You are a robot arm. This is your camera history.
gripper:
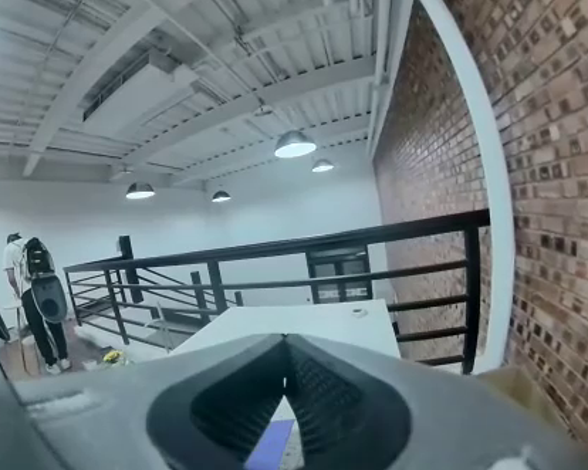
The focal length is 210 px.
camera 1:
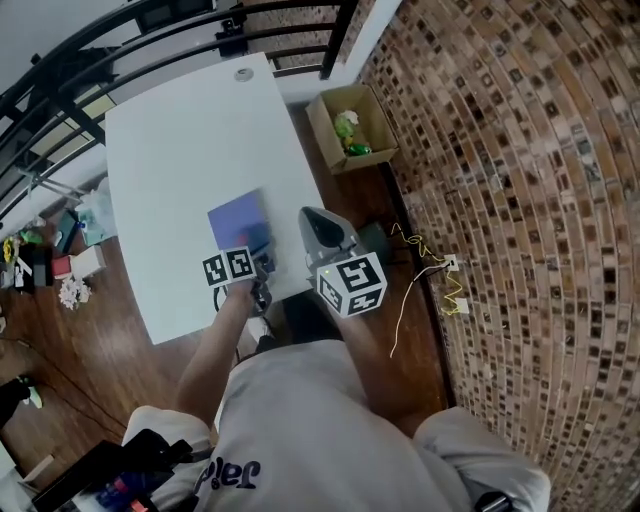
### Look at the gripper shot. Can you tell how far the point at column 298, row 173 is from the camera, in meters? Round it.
5.9

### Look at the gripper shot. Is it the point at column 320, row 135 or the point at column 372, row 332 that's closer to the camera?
point at column 372, row 332

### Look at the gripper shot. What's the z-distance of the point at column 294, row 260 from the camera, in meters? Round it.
6.3

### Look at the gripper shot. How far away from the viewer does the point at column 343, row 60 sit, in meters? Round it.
2.3

